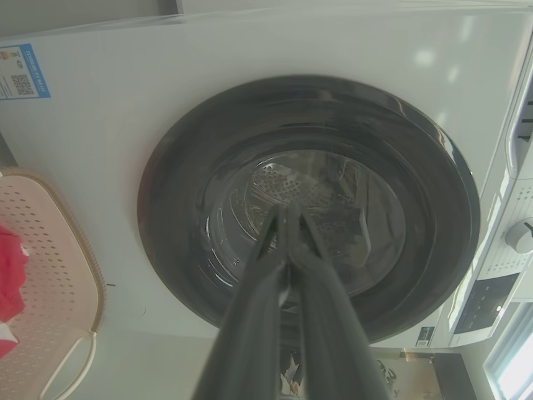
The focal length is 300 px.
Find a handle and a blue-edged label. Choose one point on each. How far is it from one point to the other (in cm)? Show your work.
Handle: pixel (84, 333), depth ≈ 46.1 cm
Blue-edged label: pixel (7, 71), depth ≈ 37.9 cm
Offset across the image ≈ 38.4 cm
Depth offset = 46.1 − 37.9 = 8.2 cm
Total distance = √(offset across the image² + depth offset²) = √(38.4² + 8.2²) = 39.3 cm
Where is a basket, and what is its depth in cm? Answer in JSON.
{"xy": [7, 192], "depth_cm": 38.2}
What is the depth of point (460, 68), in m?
0.335
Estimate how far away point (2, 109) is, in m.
0.410
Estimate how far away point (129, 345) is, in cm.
78.4
